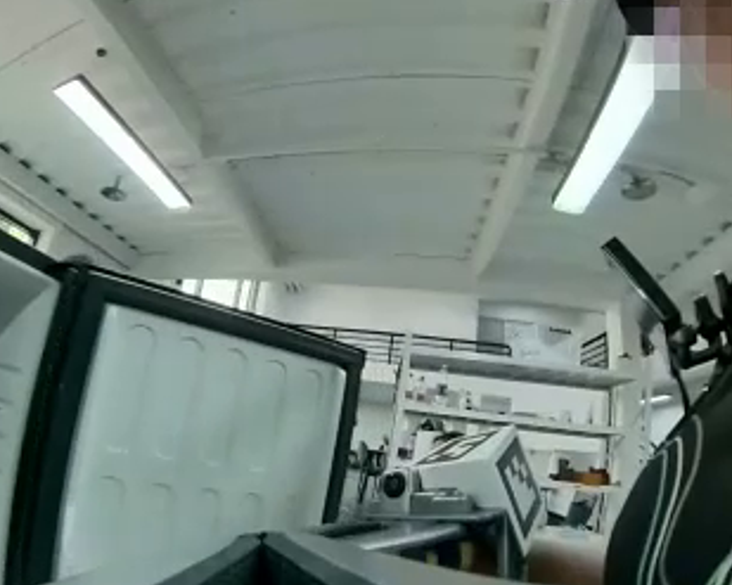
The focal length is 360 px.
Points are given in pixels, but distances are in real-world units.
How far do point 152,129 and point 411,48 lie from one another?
167.6cm

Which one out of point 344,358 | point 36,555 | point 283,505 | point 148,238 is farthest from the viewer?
point 148,238

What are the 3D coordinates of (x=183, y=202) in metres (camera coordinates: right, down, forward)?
(-1.250, -0.688, 2.332)

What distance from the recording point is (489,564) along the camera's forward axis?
18.2 centimetres

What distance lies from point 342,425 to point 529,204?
2799mm

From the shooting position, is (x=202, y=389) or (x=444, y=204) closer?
(x=202, y=389)

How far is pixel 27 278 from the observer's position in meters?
0.280

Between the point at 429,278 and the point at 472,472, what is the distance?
134.76 inches

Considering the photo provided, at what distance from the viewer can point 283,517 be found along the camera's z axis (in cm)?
40.2

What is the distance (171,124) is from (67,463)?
2.184 m

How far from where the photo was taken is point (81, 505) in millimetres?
244

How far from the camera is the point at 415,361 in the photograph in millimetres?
2880

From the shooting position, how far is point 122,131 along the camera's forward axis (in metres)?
1.621

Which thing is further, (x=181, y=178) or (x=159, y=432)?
(x=181, y=178)

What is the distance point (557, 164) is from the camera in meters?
2.376

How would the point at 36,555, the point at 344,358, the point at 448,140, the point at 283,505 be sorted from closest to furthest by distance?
the point at 36,555, the point at 283,505, the point at 344,358, the point at 448,140

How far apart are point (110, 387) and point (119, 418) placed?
3.6cm

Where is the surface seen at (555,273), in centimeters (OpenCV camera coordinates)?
(183.8, -21.9, 354.4)

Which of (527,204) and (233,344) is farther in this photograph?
(527,204)

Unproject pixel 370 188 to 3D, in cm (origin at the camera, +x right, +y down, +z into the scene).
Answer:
(5.1, -78.7, 278.7)

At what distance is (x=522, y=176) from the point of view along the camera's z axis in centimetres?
223.1

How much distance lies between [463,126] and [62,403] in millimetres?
2363

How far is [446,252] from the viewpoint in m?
3.578
